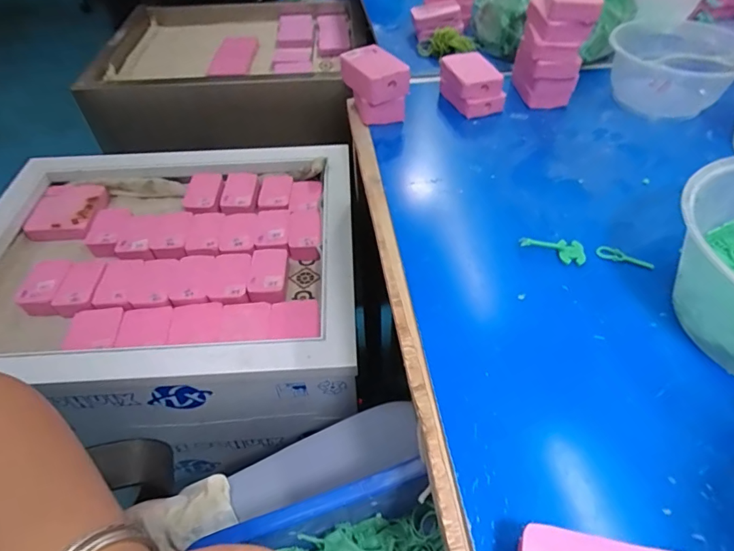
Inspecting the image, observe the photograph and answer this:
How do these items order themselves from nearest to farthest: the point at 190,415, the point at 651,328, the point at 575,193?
the point at 651,328 → the point at 575,193 → the point at 190,415

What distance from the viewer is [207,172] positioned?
704 millimetres

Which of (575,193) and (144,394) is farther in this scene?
(144,394)

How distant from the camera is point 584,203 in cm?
39.1

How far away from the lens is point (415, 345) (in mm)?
298

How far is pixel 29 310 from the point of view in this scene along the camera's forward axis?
54.6cm

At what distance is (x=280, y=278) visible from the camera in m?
0.565

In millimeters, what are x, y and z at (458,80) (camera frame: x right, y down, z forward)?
(94, -201, 464)

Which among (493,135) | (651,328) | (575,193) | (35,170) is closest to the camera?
(651,328)

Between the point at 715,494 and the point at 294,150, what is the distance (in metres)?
0.652

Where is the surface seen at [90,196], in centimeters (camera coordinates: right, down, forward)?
(-41.5, -11.8, 67.6)

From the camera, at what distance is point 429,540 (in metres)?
0.327

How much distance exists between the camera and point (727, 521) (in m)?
0.224

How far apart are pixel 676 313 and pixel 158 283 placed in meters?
0.526

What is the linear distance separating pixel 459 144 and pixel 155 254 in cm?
40.8

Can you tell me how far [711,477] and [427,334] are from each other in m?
0.168

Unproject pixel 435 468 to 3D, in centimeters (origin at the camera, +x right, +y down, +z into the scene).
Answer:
(3.7, 10.5, 24.8)

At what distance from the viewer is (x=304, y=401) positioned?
1.696ft

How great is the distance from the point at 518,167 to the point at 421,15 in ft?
1.075

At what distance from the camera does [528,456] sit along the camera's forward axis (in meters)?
0.247

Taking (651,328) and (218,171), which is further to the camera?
(218,171)

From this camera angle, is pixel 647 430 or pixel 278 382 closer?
pixel 647 430

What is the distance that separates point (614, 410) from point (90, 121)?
0.948 m
